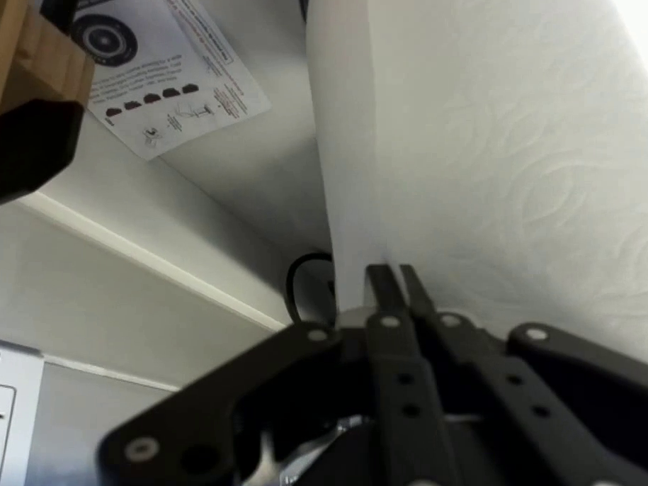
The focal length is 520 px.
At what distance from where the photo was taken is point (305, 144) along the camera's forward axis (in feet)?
1.556

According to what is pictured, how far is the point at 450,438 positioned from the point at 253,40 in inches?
13.30

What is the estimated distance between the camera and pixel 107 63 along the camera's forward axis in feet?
1.202

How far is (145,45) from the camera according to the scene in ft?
1.172

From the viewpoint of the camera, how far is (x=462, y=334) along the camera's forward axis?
12.4cm

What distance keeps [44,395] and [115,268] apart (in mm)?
116

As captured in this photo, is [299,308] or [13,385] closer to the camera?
[13,385]

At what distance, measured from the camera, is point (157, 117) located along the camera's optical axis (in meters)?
0.423

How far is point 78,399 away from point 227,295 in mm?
203

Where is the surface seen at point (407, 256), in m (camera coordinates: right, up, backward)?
(0.028, -0.005, -0.179)

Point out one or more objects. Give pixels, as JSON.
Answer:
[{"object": "sheet", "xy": [397, 232]}]

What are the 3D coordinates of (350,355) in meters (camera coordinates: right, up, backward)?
(0.006, -0.027, -0.123)

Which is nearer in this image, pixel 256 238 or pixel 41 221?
pixel 41 221

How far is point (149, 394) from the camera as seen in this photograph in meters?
0.410

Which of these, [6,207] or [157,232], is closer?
[6,207]

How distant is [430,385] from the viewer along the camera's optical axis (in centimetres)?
9.7

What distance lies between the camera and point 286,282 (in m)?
0.655
